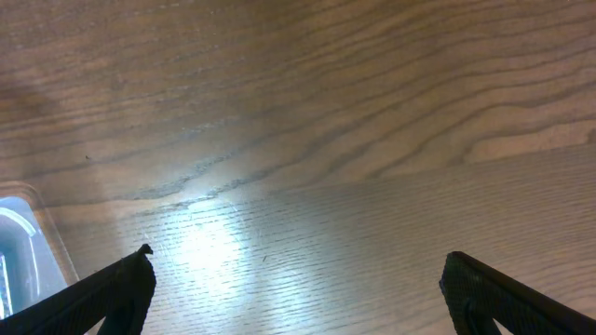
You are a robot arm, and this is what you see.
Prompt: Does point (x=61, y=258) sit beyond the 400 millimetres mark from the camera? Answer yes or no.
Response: no

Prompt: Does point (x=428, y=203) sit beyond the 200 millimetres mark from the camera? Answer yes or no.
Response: yes

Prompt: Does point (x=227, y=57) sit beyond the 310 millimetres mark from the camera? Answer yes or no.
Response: no

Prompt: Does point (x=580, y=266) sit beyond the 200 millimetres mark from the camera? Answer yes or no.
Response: yes

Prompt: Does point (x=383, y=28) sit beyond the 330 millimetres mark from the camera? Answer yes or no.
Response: no

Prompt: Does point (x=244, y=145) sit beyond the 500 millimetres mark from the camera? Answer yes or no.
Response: no

